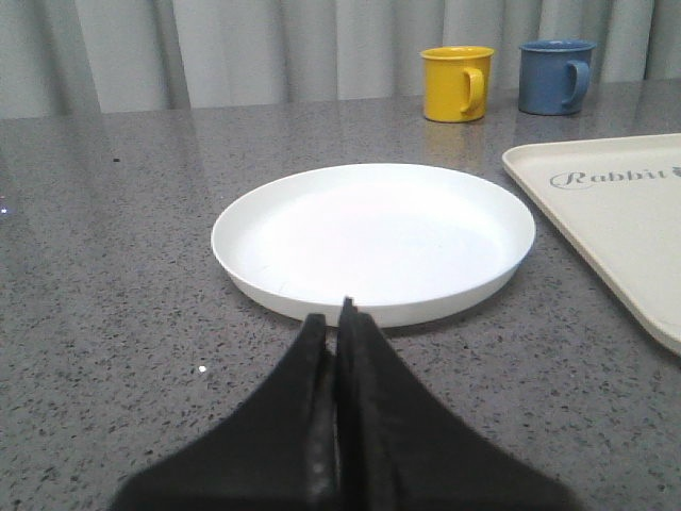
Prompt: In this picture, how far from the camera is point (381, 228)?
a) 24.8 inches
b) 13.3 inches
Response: b

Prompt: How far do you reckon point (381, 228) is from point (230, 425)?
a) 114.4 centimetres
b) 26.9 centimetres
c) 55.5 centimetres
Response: b

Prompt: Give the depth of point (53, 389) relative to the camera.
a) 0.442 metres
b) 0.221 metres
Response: b

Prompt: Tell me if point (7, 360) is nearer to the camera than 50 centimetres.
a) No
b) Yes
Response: b

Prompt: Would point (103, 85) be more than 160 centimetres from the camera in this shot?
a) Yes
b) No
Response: b

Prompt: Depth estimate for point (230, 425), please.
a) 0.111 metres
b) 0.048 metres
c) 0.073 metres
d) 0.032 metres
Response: c

